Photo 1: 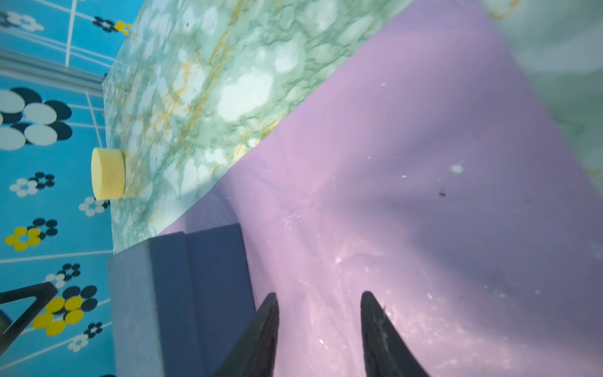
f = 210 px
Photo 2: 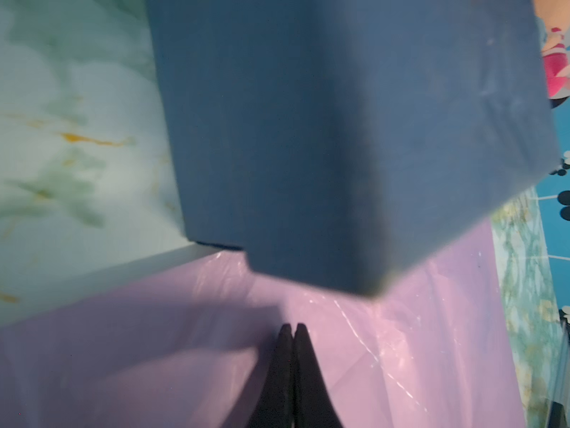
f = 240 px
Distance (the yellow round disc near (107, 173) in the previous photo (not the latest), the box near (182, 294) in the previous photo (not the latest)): 422 mm
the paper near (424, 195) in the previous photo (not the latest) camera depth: 113 mm
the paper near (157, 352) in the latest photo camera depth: 76 mm
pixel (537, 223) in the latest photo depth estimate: 420 mm
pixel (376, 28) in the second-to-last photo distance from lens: 126 mm
